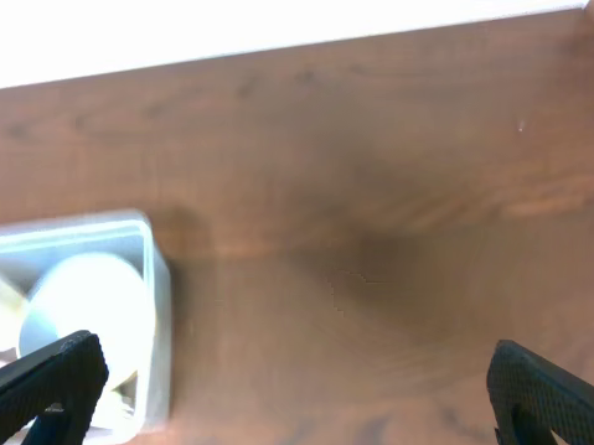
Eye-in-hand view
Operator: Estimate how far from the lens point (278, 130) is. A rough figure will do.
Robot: 536 millimetres
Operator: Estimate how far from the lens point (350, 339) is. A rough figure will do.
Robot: 402 millimetres
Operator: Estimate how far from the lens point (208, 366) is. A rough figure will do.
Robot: 395 millimetres
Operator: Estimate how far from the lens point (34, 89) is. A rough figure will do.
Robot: 599 millimetres
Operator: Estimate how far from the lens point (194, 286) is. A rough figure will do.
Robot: 436 millimetres
